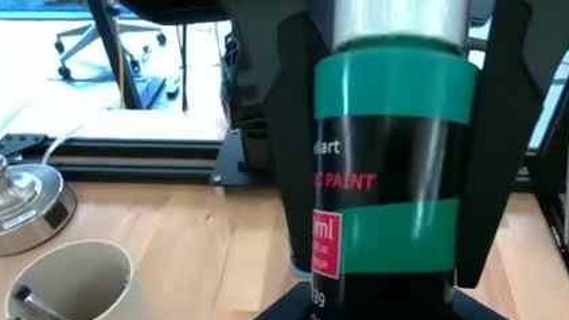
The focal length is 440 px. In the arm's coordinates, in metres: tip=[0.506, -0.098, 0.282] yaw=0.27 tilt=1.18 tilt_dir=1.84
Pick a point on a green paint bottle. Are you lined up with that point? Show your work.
Green paint bottle: at (386, 234)
Where the gripper would land if it went straight down: (368, 300)
Gap right in the image: about -0.001 m
Gap up in the image: about -0.013 m, ignoring height (the point only appears above the landing spot because of the viewpoint)
Image right, in the arm's axes = (cos(yaw), sin(yaw)) = (cos(0.27), sin(0.27)) = (0.964, 0.267)
Image up, in the arm's axes = (-sin(yaw), cos(yaw)) = (-0.267, 0.964)
Move = gap right * image right + gap up * image up = -0.001 * (0.964, 0.267) + (-0.013) * (-0.267, 0.964) = (0.003, -0.013) m
New position = tip + move = (0.506, -0.098) + (0.003, -0.013) = (0.509, -0.111) m
Distance to move = sqrt(0.003^2 + (-0.013)^2) = 0.013 m
Lined up (within 0.02 m)? 0.013 < 0.02, so yes
